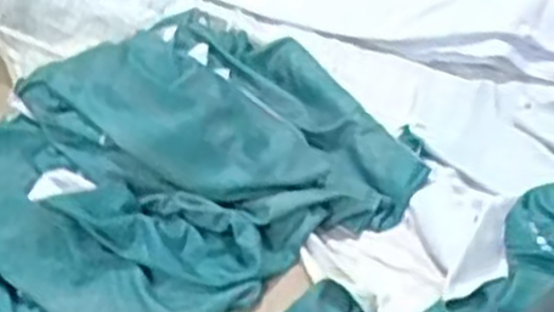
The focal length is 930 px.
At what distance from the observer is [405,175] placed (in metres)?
0.835

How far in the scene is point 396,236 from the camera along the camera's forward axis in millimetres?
811

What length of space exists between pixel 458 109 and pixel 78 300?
0.407 meters

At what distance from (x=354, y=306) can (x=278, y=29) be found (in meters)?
0.385

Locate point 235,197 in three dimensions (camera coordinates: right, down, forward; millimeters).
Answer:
(-36, 35, 799)

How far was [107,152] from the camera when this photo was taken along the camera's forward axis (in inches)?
31.21

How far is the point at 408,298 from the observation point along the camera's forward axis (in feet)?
2.517

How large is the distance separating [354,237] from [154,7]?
0.386m

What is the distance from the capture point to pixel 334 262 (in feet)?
2.593

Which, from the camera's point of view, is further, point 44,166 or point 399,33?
point 399,33

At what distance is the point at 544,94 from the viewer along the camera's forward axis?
3.043 feet

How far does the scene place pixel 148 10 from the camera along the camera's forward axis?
103.4 cm

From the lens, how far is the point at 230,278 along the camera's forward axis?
30.42 inches

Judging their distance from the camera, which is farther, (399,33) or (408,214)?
(399,33)

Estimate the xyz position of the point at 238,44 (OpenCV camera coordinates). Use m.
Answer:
(-0.040, -0.117, 0.978)

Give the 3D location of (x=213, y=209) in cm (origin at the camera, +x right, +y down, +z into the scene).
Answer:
(-5.4, 4.5, 79.4)

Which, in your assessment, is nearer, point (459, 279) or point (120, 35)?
point (459, 279)

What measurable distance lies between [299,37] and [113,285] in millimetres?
391

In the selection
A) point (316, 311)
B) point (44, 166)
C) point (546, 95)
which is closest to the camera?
point (316, 311)

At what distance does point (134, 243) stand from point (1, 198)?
129 millimetres

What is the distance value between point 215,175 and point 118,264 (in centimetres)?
11.0

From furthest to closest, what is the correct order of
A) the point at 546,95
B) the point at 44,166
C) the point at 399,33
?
the point at 399,33 → the point at 546,95 → the point at 44,166

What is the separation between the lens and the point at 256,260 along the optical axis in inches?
30.80
